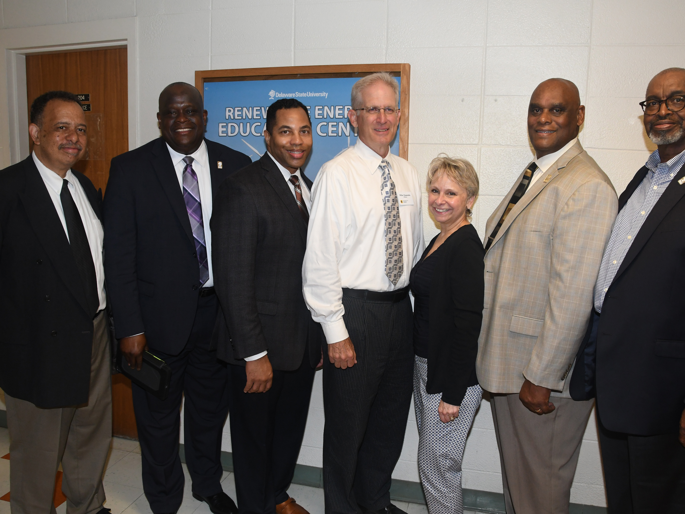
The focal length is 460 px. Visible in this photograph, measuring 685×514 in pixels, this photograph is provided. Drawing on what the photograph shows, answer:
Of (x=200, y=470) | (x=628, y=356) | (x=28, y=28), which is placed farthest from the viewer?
(x=28, y=28)

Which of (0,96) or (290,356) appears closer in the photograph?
(290,356)

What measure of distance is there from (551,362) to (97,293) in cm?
198

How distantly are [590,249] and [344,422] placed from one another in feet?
4.14

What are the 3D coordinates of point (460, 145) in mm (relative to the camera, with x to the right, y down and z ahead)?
(632, -601, 2450)

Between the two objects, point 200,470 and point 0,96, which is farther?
point 0,96

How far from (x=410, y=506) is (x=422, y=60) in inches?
97.7

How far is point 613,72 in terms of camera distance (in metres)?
2.25

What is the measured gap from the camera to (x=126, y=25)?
2.81m

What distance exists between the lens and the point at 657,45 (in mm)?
2187

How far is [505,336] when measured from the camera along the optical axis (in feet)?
6.05

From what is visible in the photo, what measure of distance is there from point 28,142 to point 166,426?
226 cm

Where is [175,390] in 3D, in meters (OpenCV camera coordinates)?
(-0.84, 0.67, 2.32)

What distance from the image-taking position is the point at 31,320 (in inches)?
78.8

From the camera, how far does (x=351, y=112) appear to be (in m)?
2.16

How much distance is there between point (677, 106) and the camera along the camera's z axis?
1.62 m

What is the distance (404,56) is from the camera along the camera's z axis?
2.45 metres

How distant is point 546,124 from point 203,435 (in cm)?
229

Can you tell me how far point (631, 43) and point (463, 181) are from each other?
1158 mm

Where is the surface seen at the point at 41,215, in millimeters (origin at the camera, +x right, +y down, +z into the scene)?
(-1294, -180, 1996)

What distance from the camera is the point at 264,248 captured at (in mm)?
2018

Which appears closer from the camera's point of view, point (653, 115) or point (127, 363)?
point (653, 115)

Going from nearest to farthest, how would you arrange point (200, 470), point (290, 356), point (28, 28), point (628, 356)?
point (628, 356) < point (290, 356) < point (200, 470) < point (28, 28)
